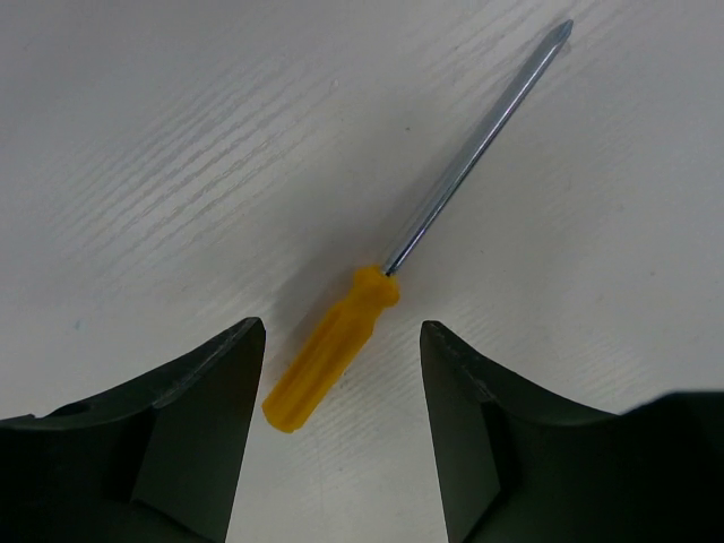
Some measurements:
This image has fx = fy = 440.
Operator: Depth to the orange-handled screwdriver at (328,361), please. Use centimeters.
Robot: Roughly 15.3 centimeters
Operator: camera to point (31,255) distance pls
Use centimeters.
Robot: Roughly 15.1 centimeters
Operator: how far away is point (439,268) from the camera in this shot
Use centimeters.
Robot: Roughly 15.5 centimeters
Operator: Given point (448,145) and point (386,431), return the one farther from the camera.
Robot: Point (386,431)
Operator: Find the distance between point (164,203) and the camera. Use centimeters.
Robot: Roughly 14.6 centimeters
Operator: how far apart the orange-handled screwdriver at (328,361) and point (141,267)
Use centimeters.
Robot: Roughly 7.3 centimeters
